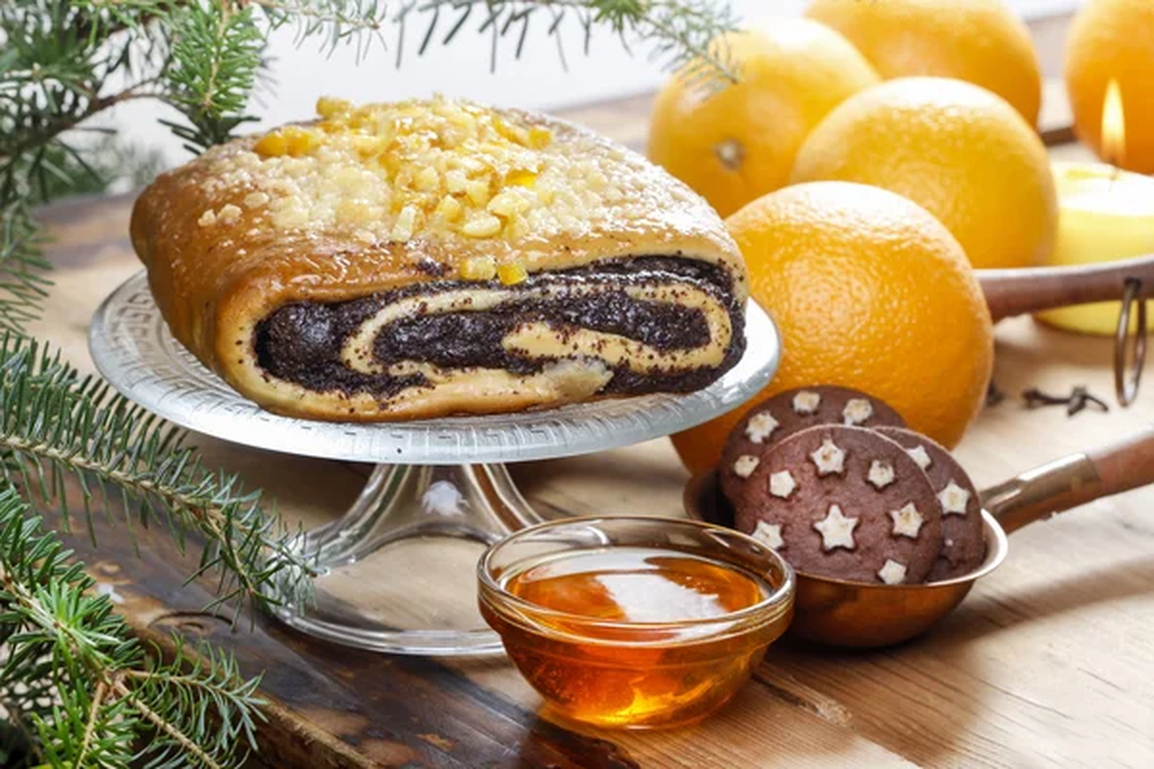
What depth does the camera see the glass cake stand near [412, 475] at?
65.7 centimeters.
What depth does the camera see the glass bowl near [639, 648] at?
53.8 centimeters.
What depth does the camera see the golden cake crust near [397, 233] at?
59.7 centimeters.
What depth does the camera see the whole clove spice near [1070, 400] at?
74.1 centimeters.
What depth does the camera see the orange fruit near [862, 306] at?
65.8 centimeters.
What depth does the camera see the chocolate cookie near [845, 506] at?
58.3 centimeters.
